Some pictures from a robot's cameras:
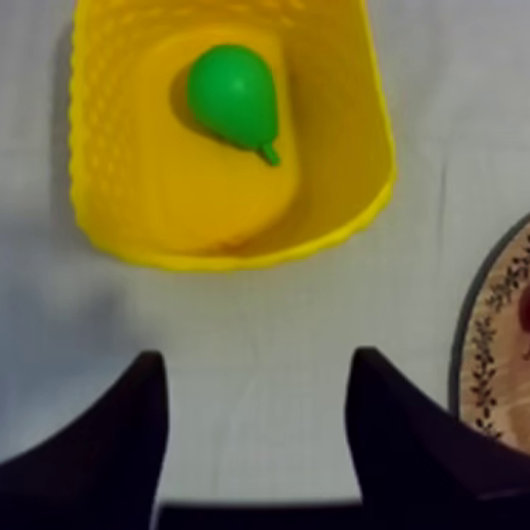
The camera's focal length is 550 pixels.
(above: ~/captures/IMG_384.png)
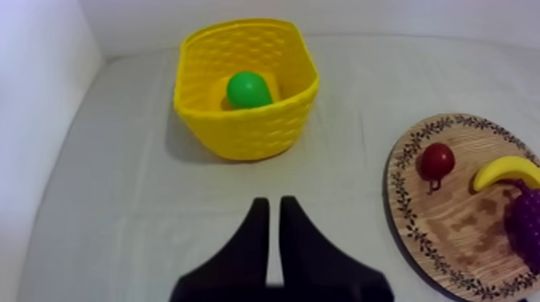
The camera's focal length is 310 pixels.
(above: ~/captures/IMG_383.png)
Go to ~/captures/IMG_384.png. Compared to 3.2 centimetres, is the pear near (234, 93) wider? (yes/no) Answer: yes
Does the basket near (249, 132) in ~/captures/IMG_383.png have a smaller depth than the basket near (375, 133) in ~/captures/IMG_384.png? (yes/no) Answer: no
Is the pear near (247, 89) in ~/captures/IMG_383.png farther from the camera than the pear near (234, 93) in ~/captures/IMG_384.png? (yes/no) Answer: yes
